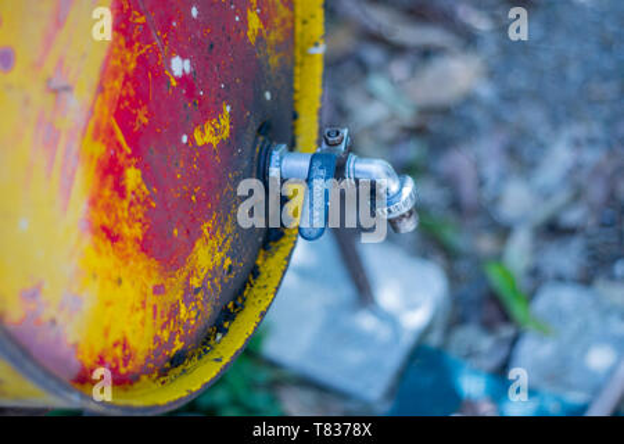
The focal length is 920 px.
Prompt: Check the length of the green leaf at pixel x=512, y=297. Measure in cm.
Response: 9.3

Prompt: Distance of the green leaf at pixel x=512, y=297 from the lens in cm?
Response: 94.0

